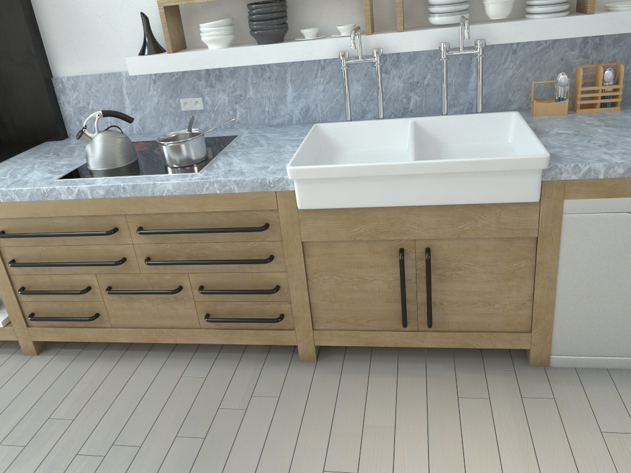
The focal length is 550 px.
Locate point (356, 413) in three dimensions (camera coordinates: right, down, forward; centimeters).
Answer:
(17, 82, 233)

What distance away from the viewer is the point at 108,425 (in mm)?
2413

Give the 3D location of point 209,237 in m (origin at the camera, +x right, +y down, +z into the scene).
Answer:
(-0.48, 0.08, 2.49)

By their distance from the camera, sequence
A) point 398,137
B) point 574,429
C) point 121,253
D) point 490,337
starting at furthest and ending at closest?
point 398,137, point 121,253, point 490,337, point 574,429

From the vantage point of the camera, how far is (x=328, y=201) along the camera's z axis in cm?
228

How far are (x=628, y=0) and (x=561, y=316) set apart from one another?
157 cm

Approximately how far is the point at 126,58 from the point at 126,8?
12.8 inches

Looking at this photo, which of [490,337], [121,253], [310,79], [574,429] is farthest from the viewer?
[310,79]

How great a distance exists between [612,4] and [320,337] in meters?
2.14

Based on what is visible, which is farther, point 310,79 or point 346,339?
point 310,79

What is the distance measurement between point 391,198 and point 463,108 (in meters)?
1.02

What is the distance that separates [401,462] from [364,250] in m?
0.85

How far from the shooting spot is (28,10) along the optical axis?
3.11 metres

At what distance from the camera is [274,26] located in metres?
2.77

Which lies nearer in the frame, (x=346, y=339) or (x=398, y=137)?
(x=346, y=339)

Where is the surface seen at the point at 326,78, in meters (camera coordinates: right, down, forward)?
(0.06, -0.78, 3.02)

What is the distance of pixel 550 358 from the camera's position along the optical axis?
2.45m

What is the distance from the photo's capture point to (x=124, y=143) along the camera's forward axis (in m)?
2.69

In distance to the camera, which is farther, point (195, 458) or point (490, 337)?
point (490, 337)

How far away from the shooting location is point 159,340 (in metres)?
2.78

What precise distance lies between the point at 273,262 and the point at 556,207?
121 cm

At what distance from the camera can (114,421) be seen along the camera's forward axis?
244cm

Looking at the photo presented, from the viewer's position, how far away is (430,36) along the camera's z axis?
2658 mm
